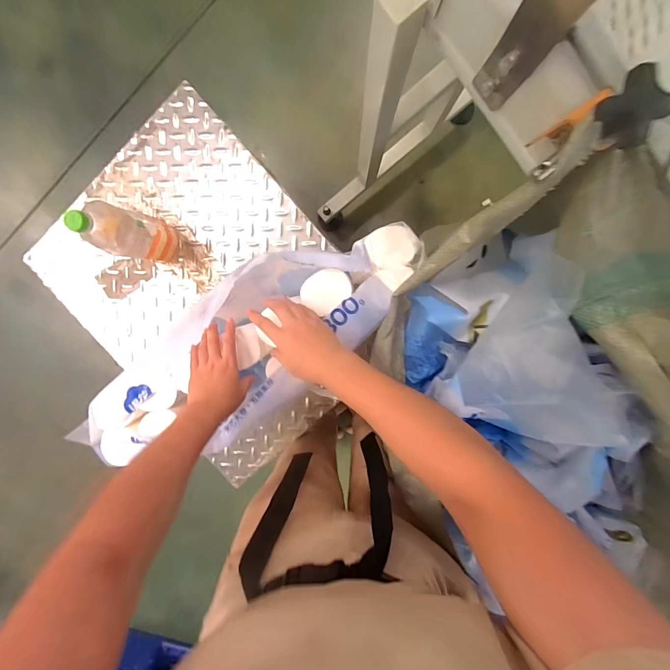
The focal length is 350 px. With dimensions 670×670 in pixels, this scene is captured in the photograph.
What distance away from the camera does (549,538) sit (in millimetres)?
239

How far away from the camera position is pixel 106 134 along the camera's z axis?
1186 mm

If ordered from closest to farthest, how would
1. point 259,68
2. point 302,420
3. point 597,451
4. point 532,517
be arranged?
1. point 532,517
2. point 597,451
3. point 302,420
4. point 259,68

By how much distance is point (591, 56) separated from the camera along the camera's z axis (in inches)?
10.07

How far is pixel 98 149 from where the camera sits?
1193 millimetres

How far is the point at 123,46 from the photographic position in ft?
3.77

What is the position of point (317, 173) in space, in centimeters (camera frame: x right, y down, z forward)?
(-5.8, -53.3, 116.9)

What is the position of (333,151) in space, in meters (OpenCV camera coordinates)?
(-0.006, -0.610, 1.178)

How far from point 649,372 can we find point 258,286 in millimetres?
552

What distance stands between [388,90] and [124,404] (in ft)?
2.04

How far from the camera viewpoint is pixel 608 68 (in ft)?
0.83

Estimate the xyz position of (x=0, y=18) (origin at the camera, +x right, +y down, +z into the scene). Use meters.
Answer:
(-1.209, -1.146, 1.281)

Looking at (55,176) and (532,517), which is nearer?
(532,517)

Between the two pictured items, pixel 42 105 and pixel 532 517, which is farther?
pixel 42 105

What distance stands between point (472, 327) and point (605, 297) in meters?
0.13

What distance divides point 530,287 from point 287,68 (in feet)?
3.90

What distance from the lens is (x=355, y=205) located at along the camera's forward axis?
1101 mm

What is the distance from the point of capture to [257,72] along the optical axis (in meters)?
1.15

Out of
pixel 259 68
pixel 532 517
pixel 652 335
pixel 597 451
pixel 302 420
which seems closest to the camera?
pixel 532 517

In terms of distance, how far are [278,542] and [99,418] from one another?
1.328 ft

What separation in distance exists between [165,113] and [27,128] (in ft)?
2.90

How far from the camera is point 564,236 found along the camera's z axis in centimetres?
35.4

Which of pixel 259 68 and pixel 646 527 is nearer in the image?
pixel 646 527
